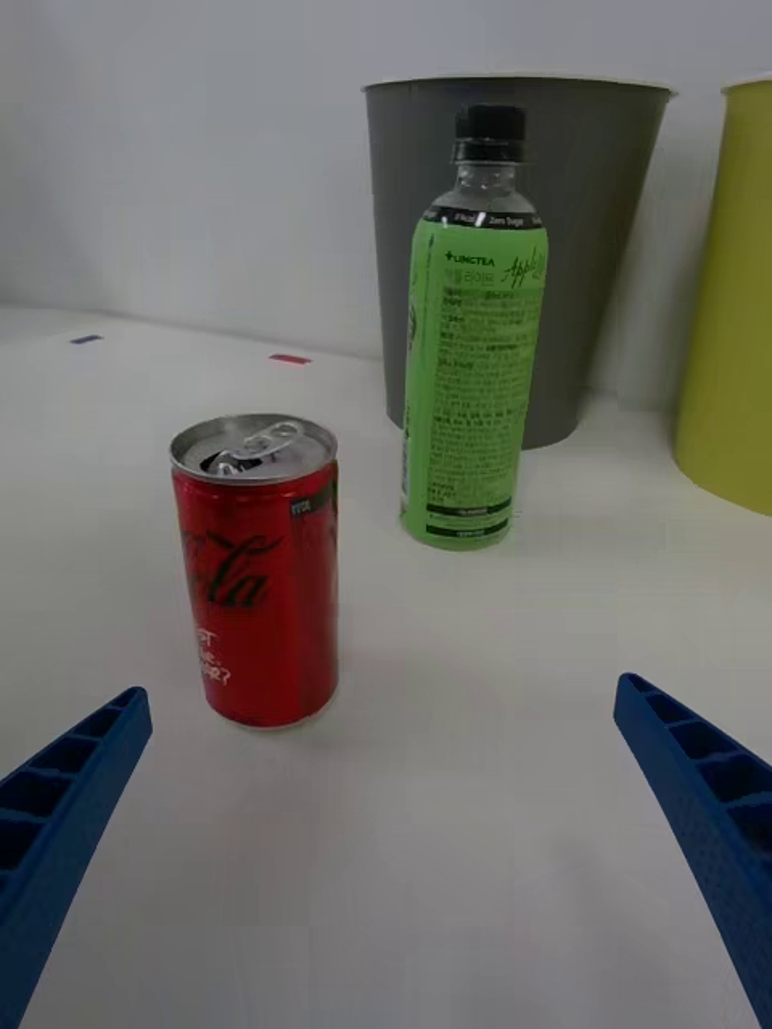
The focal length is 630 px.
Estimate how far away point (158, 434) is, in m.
0.469
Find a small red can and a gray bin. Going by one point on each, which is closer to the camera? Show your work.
Small red can: at (256, 592), depth ≈ 19.5 cm
Gray bin: at (595, 241), depth ≈ 39.1 cm
Depths: 19.5 < 39.1
Closer: small red can
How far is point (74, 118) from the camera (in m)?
0.698
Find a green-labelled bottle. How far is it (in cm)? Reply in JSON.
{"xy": [470, 330], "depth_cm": 28.0}
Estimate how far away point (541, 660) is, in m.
0.269
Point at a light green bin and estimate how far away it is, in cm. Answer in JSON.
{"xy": [732, 307], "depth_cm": 36.6}
